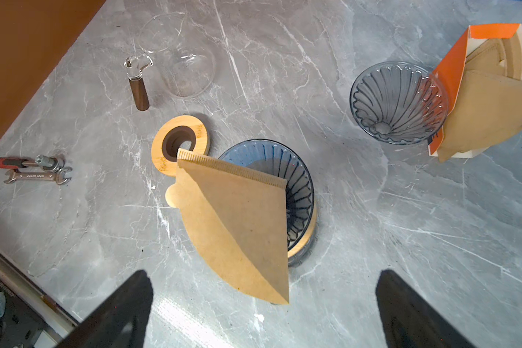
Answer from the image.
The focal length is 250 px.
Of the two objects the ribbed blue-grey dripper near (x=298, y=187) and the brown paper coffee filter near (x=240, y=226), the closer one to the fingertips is the brown paper coffee filter.
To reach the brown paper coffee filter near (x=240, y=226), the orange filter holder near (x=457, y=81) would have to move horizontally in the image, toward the left.
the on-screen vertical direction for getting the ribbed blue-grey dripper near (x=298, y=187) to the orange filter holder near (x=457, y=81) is up
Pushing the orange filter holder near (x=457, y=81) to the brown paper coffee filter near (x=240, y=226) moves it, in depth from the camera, closer
